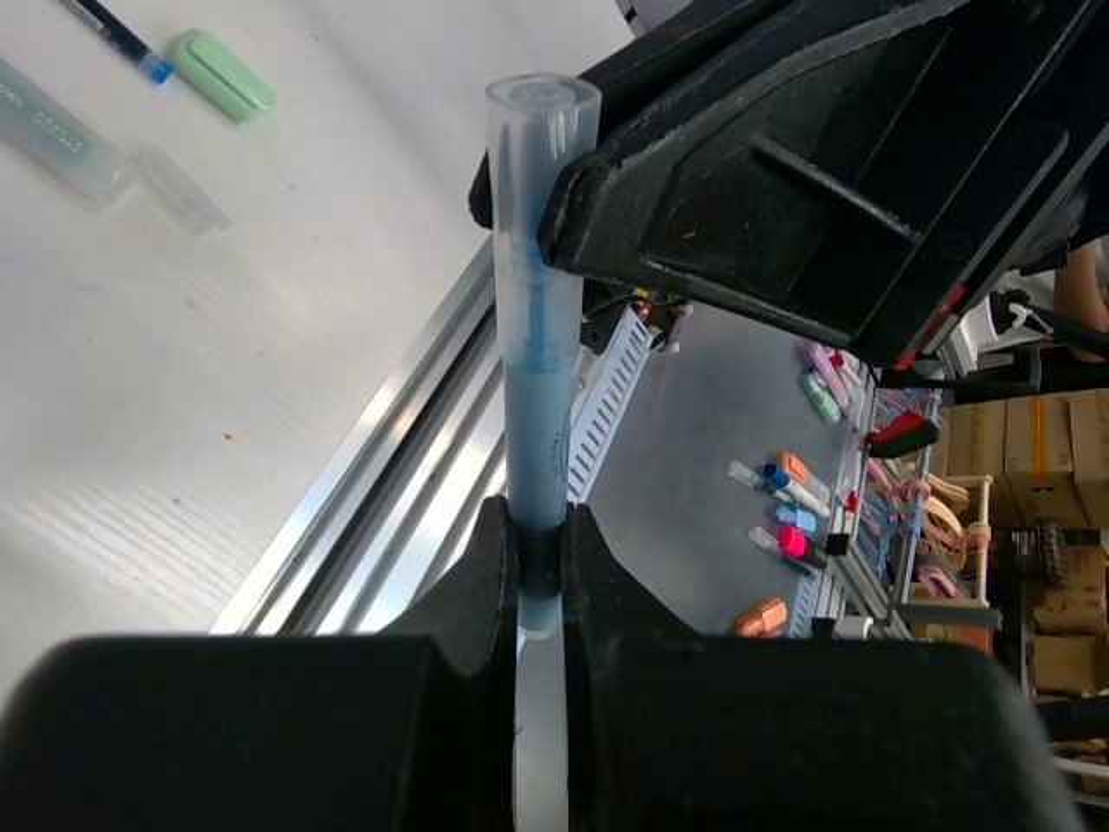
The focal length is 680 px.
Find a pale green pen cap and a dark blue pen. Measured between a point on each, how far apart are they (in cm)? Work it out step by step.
Pale green pen cap: at (198, 56), depth ≈ 30.9 cm
Dark blue pen: at (144, 56), depth ≈ 30.1 cm
Offset across the image ≈ 2.1 cm
Depth offset = 30.9 − 30.1 = 0.8 cm
Total distance = √(offset across the image² + depth offset²) = √(2.1² + 0.8²) = 2.2 cm
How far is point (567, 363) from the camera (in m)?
0.11
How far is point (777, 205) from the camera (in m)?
0.11
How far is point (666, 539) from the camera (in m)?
0.55
